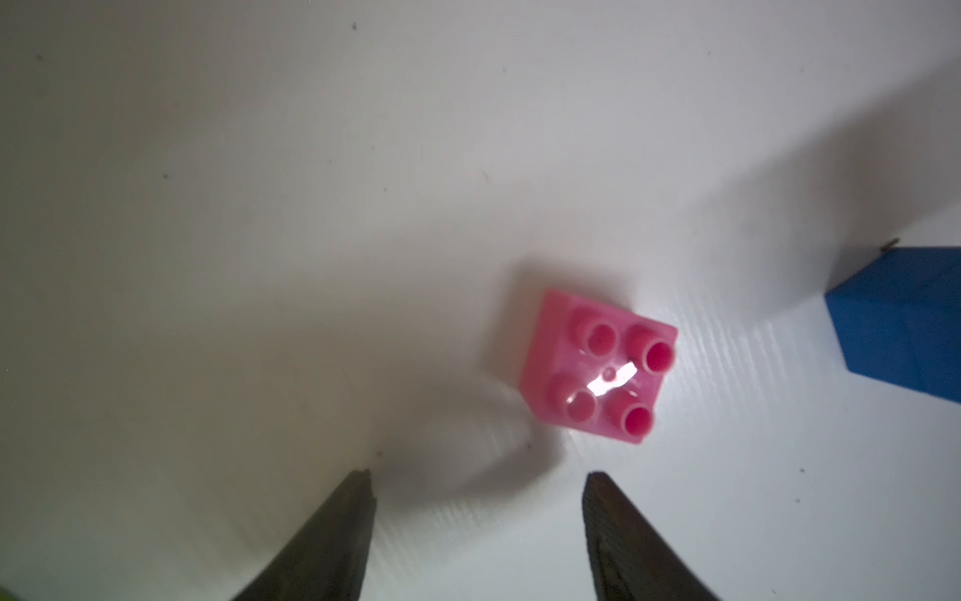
| Own-frame vertical TCP shift toward the pink block near (x=598, y=364) | Up. |
| the pink block near (x=598, y=364) sideways correction | 0.031 metres right. |
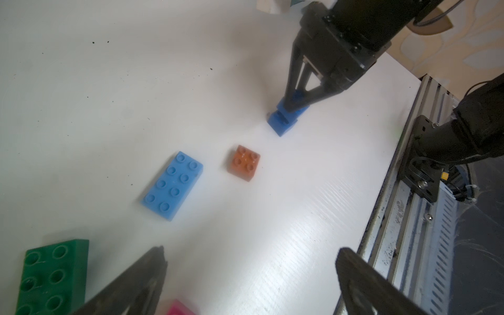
| Own-frame vertical TCP shift toward the green brick near (x=55, y=269) | Down. |
| the green brick near (x=55, y=269) sideways correction | 0.151 metres left. |
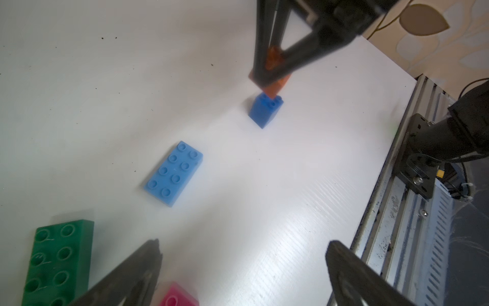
| Own-frame vertical TCP shift toward the green brick near (x=56, y=281) | Down. |
| the green brick near (x=56, y=281) sideways correction | 0.144 metres left. |
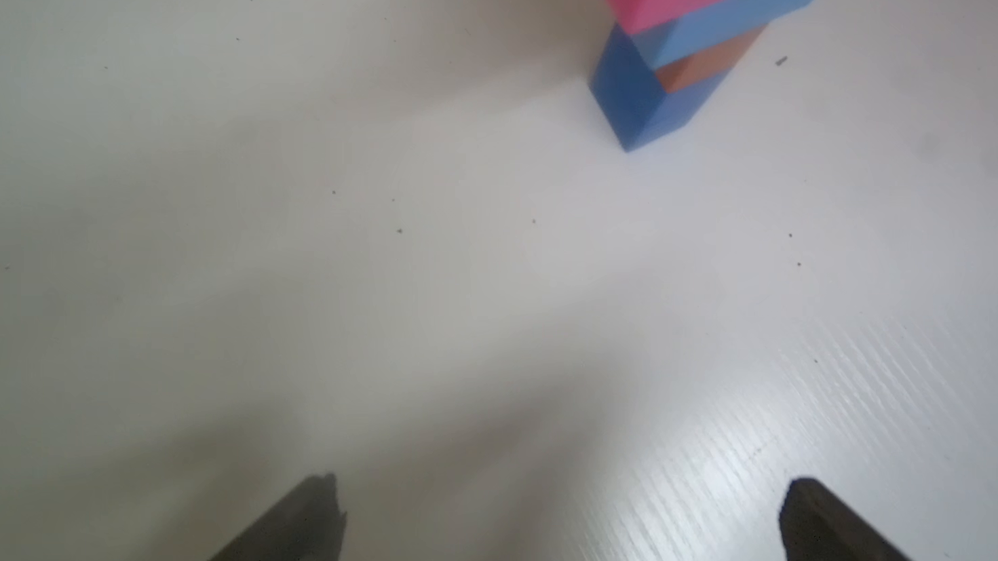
| Own-frame vertical TCP shift toward the blue block near (x=756, y=6) | Up. |
| the blue block near (x=756, y=6) sideways correction | 0.049 metres right. |
